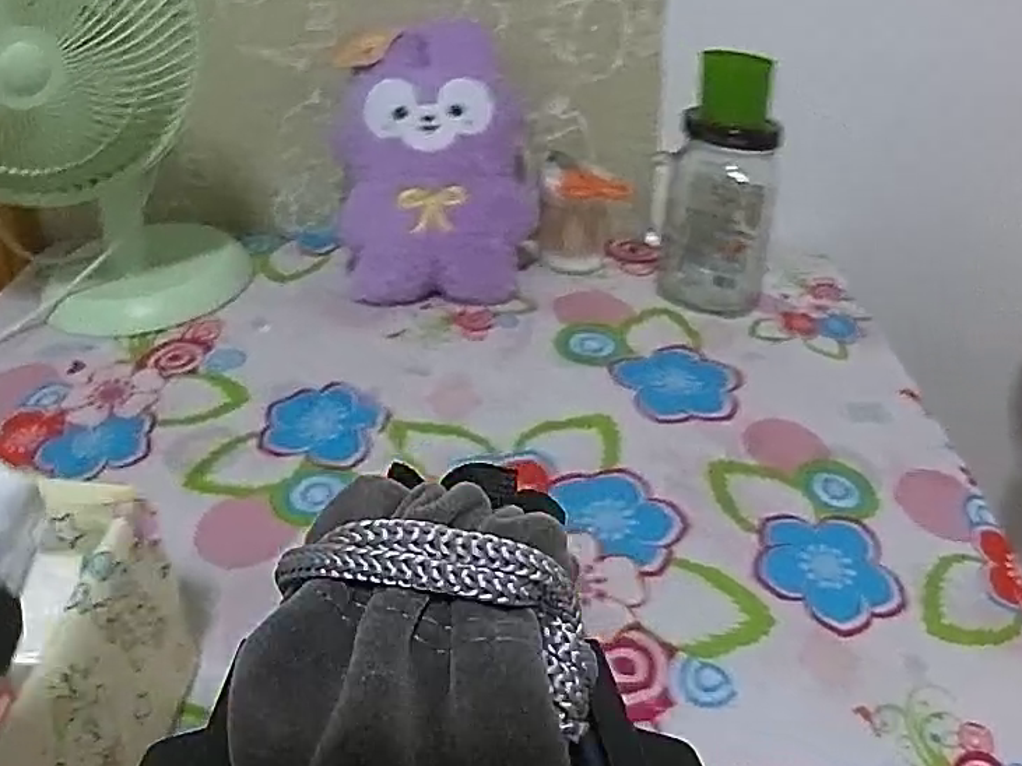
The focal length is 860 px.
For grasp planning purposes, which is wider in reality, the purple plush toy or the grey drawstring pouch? the purple plush toy
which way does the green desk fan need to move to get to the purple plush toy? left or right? right
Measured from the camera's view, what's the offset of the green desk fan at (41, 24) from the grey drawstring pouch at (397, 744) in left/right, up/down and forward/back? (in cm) left: 22.3 centimeters, up: 28.4 centimeters, forward: 35.0 centimeters
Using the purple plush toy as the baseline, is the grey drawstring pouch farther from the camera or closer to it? closer
